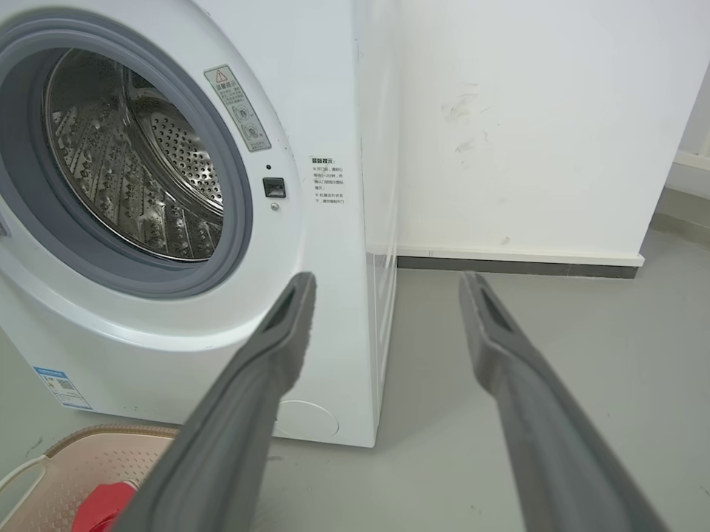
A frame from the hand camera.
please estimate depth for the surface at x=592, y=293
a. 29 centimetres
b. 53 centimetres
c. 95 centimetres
c
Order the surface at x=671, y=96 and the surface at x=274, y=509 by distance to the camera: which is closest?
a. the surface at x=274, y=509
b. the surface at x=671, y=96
a
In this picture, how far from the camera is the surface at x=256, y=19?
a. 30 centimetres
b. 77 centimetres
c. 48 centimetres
a
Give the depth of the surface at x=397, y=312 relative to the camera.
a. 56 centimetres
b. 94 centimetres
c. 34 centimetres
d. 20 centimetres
b
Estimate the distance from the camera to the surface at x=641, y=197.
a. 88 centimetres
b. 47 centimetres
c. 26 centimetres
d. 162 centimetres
a
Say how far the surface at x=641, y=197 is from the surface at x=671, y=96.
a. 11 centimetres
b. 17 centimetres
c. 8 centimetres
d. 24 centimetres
d
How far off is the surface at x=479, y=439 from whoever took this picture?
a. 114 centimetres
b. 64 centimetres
b
